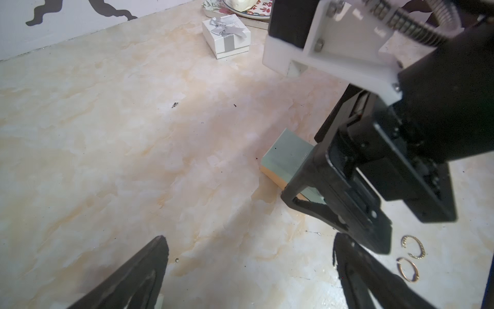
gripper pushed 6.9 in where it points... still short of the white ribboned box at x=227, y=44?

Yes

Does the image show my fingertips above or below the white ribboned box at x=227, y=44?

Below

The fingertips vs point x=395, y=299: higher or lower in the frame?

Higher

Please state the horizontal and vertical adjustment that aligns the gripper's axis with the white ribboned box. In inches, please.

1.7 in to the left, 4.1 in up

